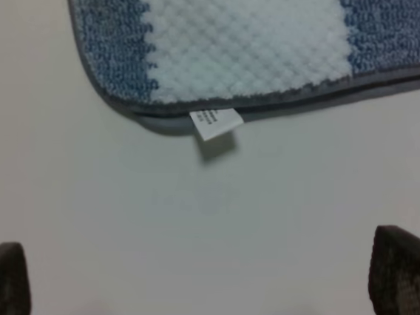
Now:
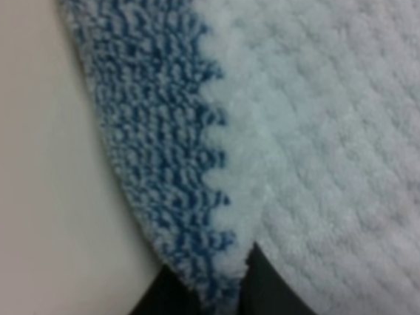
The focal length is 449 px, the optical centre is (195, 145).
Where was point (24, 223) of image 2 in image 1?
[54, 39]
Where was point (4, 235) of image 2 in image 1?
[44, 48]
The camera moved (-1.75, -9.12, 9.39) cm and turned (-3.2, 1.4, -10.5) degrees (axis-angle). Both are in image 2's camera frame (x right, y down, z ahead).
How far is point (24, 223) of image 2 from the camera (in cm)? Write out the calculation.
Match in image 1: (54, 39)
Lens distortion: small
With the camera's turn undone = (54, 39) rotated by (3.2, -1.4, 10.5) degrees = (64, -14)
Disparity in y = -14 - 223 = -237 px
Pixels from centre = -14 - 145 = -159 px
Depth = (focal length * move down - pixels from centre * move ahead) / disparity = (449 * (-9.12) - (-159) * 9.39) / (-237) = (-4094.88 - (-1493.01)) / (-237) = -2601.87 / (-237) = 11.0 cm
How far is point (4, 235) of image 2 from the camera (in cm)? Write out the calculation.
Match in image 1: (44, 48)
Lens distortion: small
With the camera's turn undone = (44, 48) rotated by (3.2, -1.4, 10.5) degrees = (52, -7)
Disparity in y = -7 - 235 = -242 px
Pixels from centre = -7 - 145 = -152 px
Depth = (focal length * move down - pixels from centre * move ahead) / disparity = (449 * (-9.12) - (-152) * 9.39) / (-242) = (-4094.88 - (-1427.28)) / (-242) = -2667.6 / (-242) = 11.0 cm
